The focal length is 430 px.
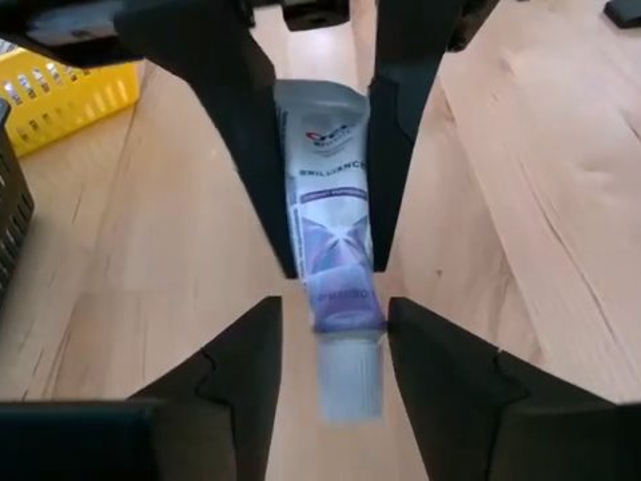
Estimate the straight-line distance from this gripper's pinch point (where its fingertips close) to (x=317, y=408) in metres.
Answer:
0.06

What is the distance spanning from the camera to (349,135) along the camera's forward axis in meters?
0.12

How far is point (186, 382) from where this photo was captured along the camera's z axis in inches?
2.50

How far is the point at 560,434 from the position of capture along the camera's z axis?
1.90 inches

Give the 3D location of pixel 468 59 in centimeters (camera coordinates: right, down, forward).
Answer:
(9.3, -11.4, 27.7)

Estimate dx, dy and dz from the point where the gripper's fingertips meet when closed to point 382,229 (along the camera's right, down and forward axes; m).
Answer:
(0.012, -0.023, 0.008)

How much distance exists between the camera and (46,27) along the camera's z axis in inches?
4.74

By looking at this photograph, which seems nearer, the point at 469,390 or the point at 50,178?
the point at 469,390

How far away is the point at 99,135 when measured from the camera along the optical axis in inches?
9.18

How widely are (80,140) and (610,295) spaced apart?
0.873 feet

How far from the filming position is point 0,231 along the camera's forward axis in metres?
0.17

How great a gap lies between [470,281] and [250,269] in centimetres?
9.3

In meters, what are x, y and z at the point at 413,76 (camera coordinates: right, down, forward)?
(0.022, -0.040, 0.106)

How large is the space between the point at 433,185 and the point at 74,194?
17.7cm

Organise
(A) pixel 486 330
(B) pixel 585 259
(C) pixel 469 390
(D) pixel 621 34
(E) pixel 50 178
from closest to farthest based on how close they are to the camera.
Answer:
(C) pixel 469 390 < (A) pixel 486 330 < (B) pixel 585 259 < (E) pixel 50 178 < (D) pixel 621 34

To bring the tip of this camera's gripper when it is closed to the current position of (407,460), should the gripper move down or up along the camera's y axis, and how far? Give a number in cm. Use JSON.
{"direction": "down", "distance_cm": 5.2}

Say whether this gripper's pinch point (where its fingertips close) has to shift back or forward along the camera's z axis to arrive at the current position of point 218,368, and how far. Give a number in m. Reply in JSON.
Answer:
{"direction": "back", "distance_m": 0.041}

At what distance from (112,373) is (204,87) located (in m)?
0.11

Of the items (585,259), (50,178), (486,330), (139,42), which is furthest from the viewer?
(50,178)

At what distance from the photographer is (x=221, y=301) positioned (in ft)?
0.57

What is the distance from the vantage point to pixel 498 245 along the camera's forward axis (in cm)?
19.4

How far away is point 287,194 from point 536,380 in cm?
7.1

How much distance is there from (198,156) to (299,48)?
4.47 inches

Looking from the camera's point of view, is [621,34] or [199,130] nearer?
[199,130]

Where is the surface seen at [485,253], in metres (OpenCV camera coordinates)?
(0.071, 0.006, 0.191)

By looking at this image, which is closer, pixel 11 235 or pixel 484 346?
pixel 484 346

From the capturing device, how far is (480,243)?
194 mm
